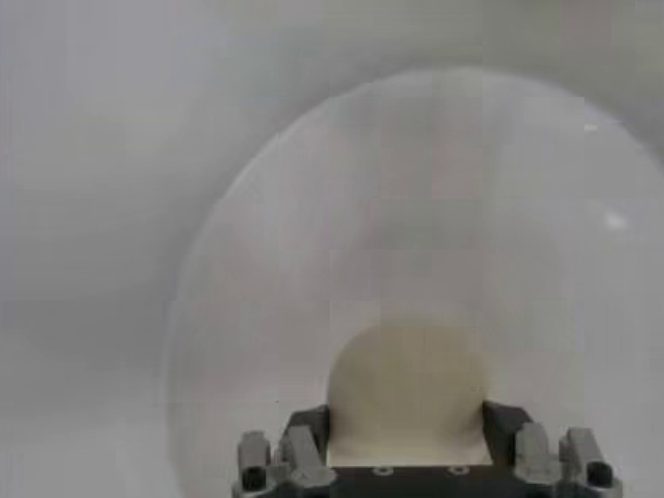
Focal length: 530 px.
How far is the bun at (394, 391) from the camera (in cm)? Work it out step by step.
Physical size ≈ 7.0 cm
Edge pixels: (328, 391), (486, 391)
Apparent size = 486 − 328 = 158 px
Distance from the camera = focal length × physical size / apparent size = 530 × 7.0 / 158 = 23.5 cm
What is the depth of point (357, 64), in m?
0.28
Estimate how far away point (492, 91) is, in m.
0.26
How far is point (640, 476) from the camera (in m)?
0.31
